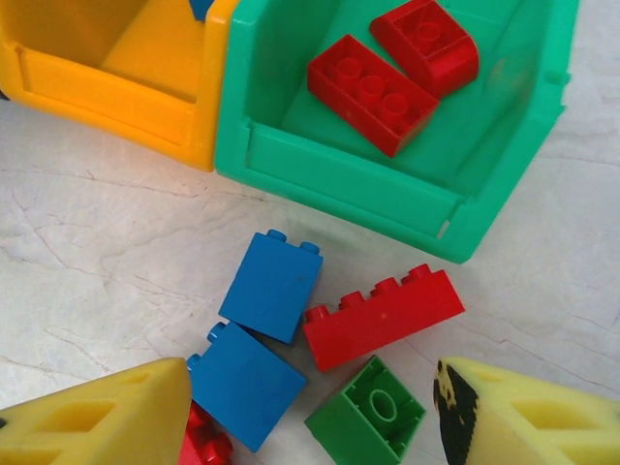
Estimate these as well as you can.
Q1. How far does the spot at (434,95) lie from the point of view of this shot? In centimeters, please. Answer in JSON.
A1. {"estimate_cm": 20.9}

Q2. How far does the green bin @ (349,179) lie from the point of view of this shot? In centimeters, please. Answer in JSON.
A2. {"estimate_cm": 16.1}

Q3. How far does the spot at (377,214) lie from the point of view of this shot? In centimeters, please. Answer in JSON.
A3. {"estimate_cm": 16.3}

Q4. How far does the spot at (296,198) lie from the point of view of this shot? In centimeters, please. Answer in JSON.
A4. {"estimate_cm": 17.0}

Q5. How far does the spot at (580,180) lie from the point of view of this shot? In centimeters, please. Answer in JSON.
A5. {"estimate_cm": 20.3}

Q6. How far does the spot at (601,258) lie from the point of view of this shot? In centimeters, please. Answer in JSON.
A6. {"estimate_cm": 18.8}

